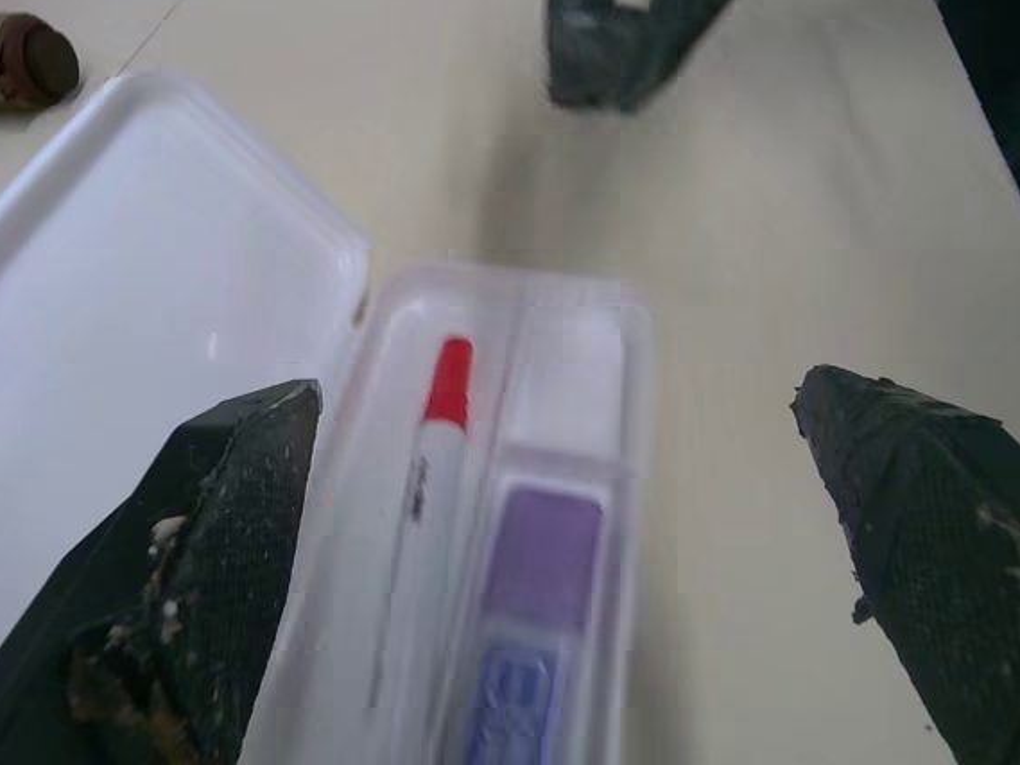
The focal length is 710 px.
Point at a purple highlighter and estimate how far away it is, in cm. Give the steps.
Pixel: (544, 563)
Endpoints: (478, 622), (583, 639)
Apparent size = sqrt((583 - 478)^2 + (639 - 622)^2) = 106 px
Actual size ≈ 2.4 cm
Distance from the camera = focal length * actual size / apparent size = 710 * 2.4 / 106 = 16.1 cm
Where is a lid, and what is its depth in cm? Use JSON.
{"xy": [160, 271], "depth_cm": 17.9}
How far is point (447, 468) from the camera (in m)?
0.194
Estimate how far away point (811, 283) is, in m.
0.238
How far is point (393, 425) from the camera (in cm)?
21.0
